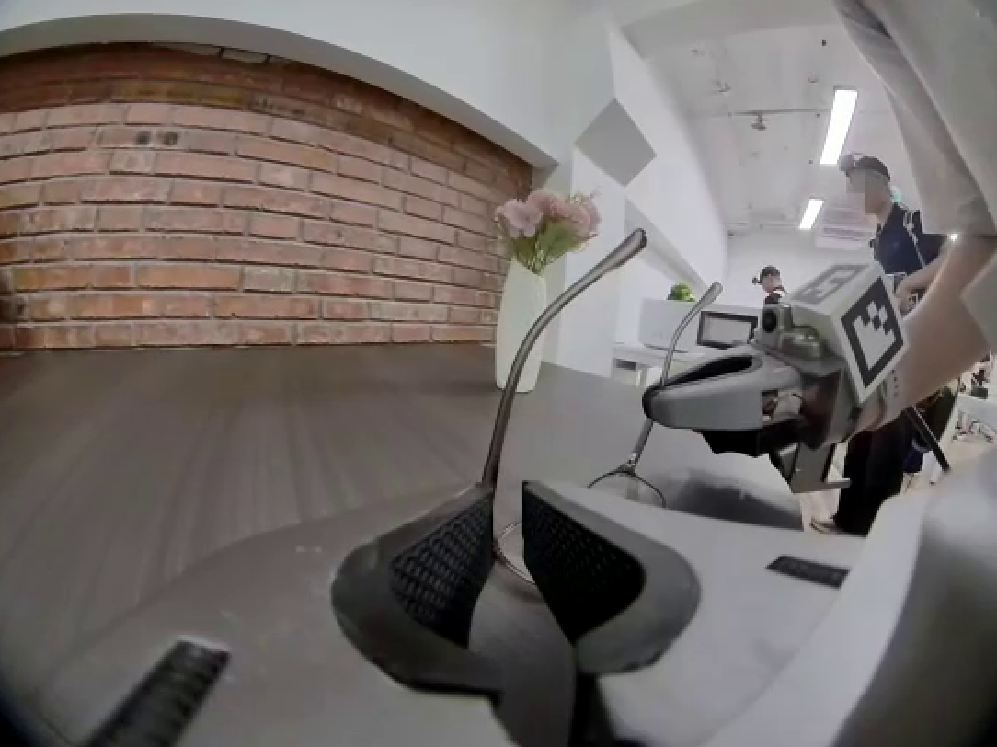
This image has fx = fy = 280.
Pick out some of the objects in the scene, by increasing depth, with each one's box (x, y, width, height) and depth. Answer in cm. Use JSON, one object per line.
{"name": "pink flower bouquet", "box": [495, 190, 105, 84], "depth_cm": 35.7}
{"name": "white vase", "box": [495, 261, 51, 131], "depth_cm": 40.3}
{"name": "computer monitor", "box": [697, 311, 61, 39], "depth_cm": 113.2}

